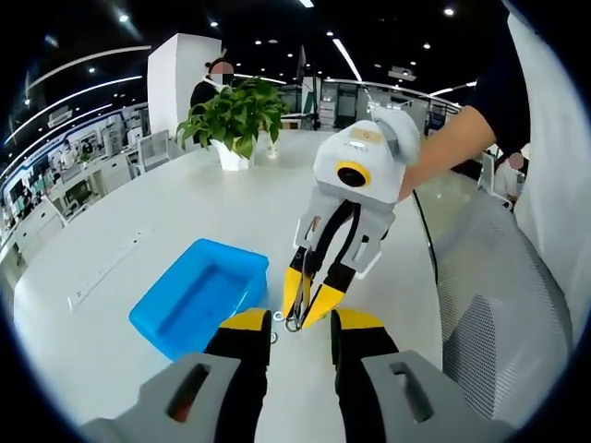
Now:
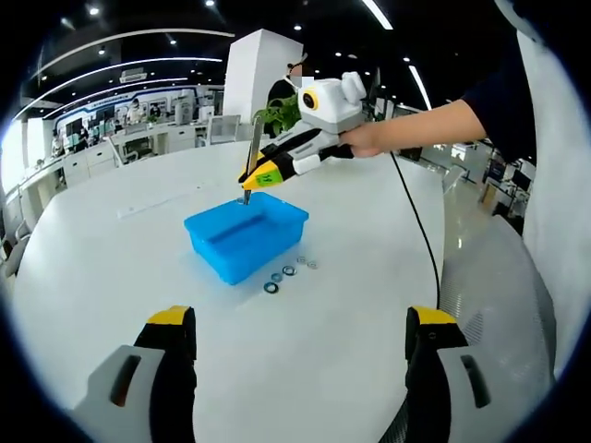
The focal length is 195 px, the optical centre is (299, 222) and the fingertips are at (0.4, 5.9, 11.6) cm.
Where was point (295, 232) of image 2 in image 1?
[259, 286]
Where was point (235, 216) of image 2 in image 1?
[182, 281]
